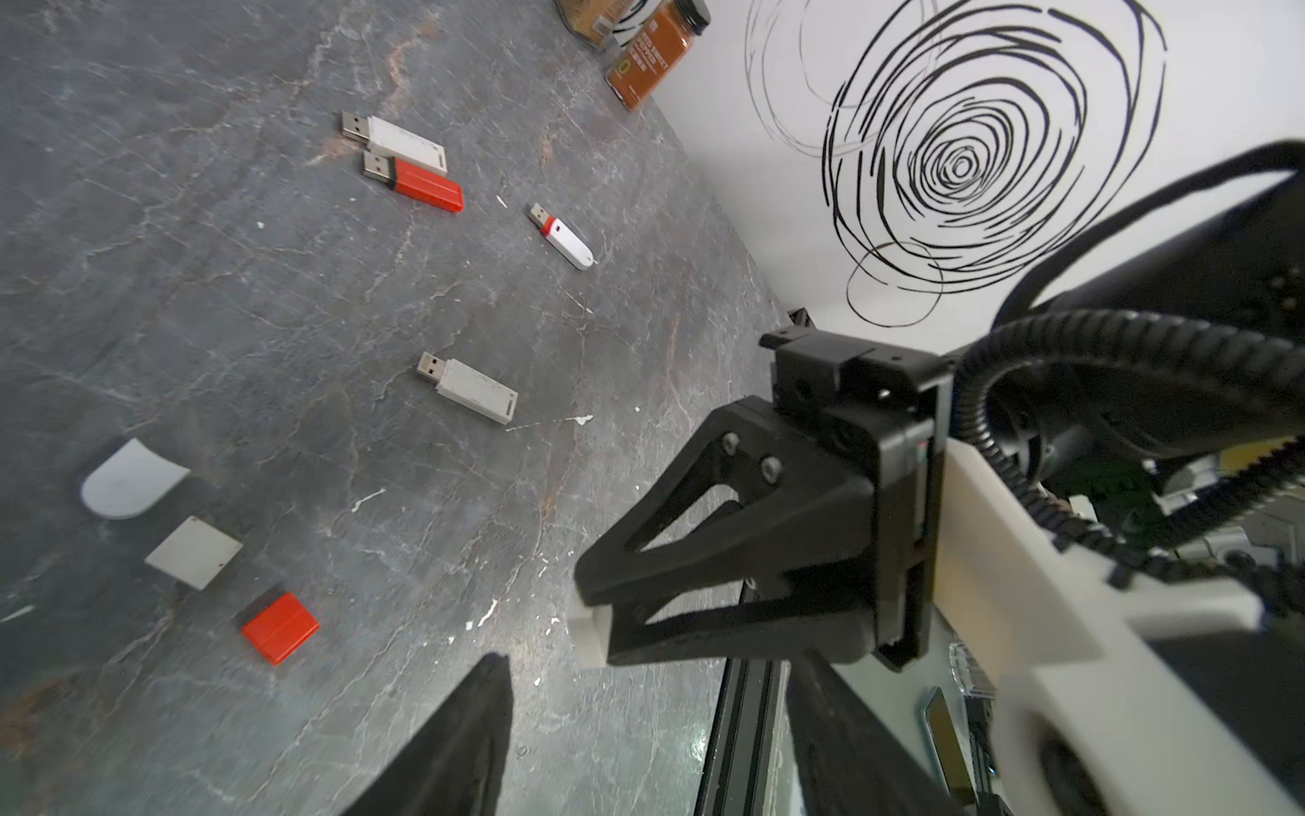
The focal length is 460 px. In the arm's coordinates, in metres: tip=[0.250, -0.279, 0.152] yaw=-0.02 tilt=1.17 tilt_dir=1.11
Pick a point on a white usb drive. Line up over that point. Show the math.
White usb drive: pixel (564, 239)
Going straight down, the gripper lands at: (394, 681)
Error right in the picture ≈ 0.046 m
Error up in the picture ≈ 0.266 m
Picture right, in the arm's axes = (cos(yaw), sin(yaw)) = (cos(-0.02), sin(-0.02)) = (1.000, -0.020)
Picture up, in the arm's axes = (-sin(yaw), cos(yaw)) = (0.020, 1.000)
Move = error right × picture right + error up × picture up = 0.046 × (1.000, -0.020) + 0.266 × (0.020, 1.000) = (0.051, 0.265) m
Goal = tip + move = (0.250, -0.279) + (0.051, 0.265) = (0.301, -0.014) m
Distance to move = √(0.051² + 0.265²) = 0.270 m
Lined up to begin with (within 0.02 m)? 0.270 ≥ 0.02, so no
